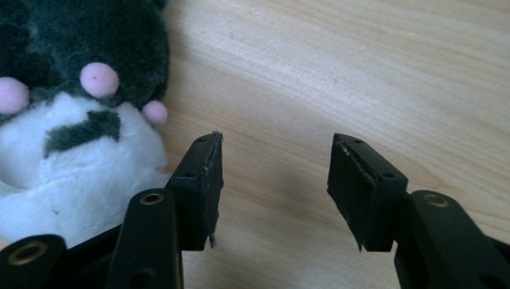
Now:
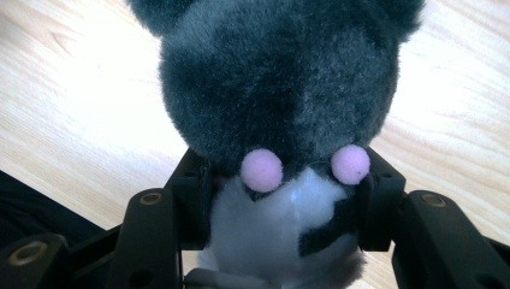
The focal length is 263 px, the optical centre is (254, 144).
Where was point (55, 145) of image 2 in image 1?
out of view
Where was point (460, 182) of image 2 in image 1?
[473, 15]
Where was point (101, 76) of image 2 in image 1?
out of view
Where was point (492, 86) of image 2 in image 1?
out of view
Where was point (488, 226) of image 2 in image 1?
out of view
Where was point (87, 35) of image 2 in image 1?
out of view
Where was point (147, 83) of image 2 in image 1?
out of view
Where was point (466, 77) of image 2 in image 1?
out of view
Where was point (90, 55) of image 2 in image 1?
out of view
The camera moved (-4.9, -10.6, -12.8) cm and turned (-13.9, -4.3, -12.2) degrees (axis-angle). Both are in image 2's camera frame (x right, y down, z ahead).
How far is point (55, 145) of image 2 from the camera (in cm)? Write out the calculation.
Same point in image 1: out of view, so can't triangulate
Estimated depth ~ 24.5 cm
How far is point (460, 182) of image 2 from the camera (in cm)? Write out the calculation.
Same point in image 1: (473, 15)
Lens distortion: small
Corrected for the turn = (473, 15) rotated by (13.9, 4.3, 12.2) degrees = (583, -23)
Shift in y = -23 - 182 = -205 px
Pixels from centre = -23 - 144 = -167 px
Depth = (focal length * move down - pixels from centre * move ahead) / shift = (263 * (-10.6) - (-167) * (-12.8)) / (-205) = (-2787.8 - 2137.6) / (-205) = -4925.4 / (-205) = 24.0 cm
